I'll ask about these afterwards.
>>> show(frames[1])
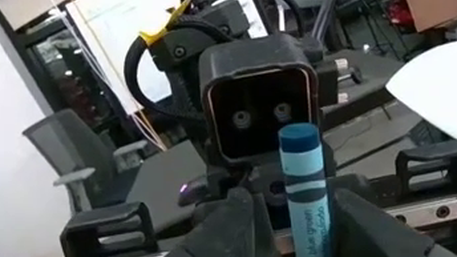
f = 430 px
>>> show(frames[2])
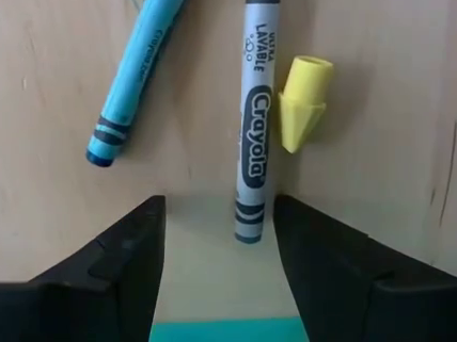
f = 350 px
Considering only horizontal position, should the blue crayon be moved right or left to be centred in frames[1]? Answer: Left.
